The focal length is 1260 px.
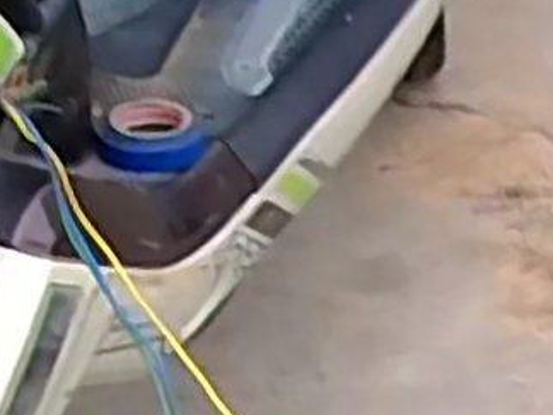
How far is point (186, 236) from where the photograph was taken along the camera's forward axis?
2.335 feet

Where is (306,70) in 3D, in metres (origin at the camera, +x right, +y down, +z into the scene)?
(0.020, -0.091, 0.854)

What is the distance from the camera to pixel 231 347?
3.557 feet

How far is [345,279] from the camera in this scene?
1.160 metres

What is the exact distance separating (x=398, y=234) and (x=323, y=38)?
355 millimetres

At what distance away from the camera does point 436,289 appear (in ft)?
3.745

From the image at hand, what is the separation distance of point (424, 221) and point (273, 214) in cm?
41.2

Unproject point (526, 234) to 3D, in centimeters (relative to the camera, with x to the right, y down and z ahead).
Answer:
(23.3, 2.6, 118.0)

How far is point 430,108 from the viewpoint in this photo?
4.321 feet

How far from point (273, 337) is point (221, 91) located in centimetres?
33.7

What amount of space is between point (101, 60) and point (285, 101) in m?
0.126

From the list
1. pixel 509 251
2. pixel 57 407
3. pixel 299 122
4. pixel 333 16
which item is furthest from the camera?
pixel 509 251

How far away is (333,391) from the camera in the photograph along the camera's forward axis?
1054 millimetres

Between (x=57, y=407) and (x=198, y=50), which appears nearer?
(x=57, y=407)

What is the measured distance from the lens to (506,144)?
1.290 m

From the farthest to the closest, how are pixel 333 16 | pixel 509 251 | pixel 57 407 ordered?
1. pixel 509 251
2. pixel 333 16
3. pixel 57 407

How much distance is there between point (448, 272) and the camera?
1.156 meters

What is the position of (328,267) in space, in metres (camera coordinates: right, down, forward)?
(0.048, 0.056, 1.170)

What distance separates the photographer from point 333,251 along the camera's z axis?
1.190m

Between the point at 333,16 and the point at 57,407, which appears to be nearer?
the point at 57,407

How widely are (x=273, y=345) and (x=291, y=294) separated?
0.067 m

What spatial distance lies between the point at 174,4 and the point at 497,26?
64.9cm
